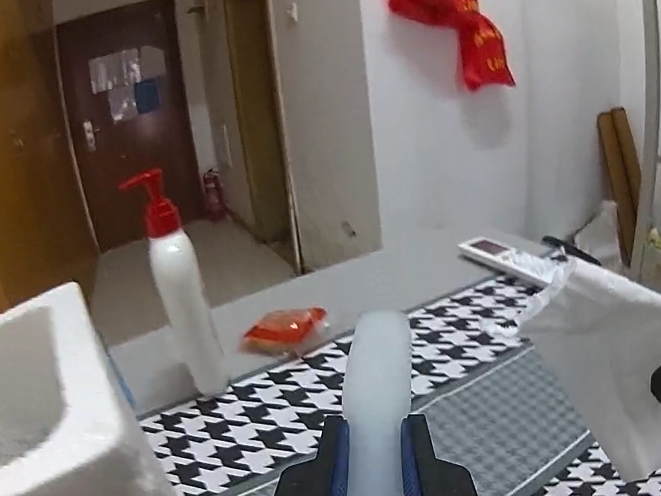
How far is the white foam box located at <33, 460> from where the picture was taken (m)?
0.097 m

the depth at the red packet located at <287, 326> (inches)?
16.7 in

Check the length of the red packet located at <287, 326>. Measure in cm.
7.9 cm

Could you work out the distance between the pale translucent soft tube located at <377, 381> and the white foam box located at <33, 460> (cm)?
11.4 cm

